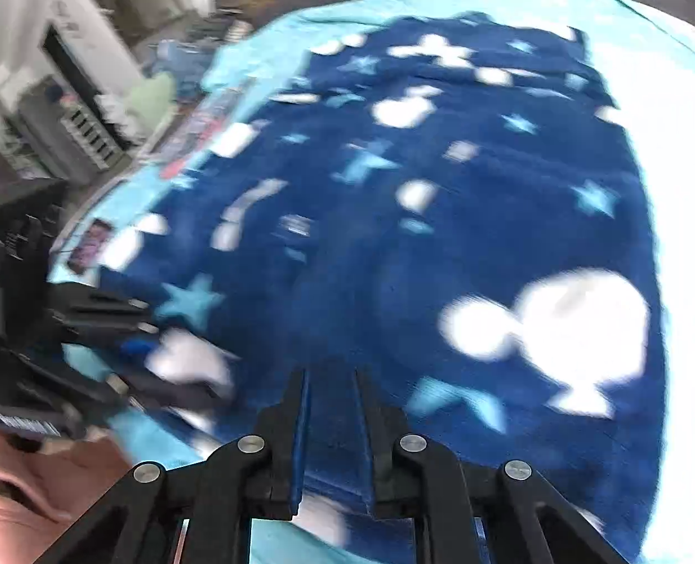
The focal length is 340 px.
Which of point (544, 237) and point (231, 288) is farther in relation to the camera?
point (231, 288)

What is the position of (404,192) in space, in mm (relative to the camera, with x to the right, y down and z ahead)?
(34, -54, 200)

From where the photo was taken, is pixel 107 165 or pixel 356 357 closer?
pixel 356 357

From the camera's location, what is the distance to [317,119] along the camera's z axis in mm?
317

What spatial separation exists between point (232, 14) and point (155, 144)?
597mm

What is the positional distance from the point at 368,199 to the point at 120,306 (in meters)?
0.17

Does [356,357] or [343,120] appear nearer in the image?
[356,357]

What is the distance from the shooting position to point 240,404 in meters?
0.16

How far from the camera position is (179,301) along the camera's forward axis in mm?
217

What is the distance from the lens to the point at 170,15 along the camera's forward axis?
2.28 m

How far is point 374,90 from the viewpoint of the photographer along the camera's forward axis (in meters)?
0.32

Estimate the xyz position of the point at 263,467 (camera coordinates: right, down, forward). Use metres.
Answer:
(-0.019, 0.043, 0.070)

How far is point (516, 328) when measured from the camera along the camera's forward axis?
129mm

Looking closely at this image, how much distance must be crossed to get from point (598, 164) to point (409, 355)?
0.17m

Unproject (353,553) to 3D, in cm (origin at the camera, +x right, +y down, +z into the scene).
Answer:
(0.4, 11.0, 10.7)

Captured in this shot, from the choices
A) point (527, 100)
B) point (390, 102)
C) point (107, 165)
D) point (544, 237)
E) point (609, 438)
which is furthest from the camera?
point (107, 165)

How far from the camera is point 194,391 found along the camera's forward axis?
5.67 inches

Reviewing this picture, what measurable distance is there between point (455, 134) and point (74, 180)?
435.8cm

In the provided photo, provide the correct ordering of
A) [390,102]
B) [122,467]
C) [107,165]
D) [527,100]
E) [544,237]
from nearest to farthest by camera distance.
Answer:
[544,237], [122,467], [527,100], [390,102], [107,165]

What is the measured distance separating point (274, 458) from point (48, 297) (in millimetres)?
183

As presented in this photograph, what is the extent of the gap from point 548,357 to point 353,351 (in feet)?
0.28

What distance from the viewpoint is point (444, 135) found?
0.734ft

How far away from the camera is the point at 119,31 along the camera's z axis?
2.06 metres
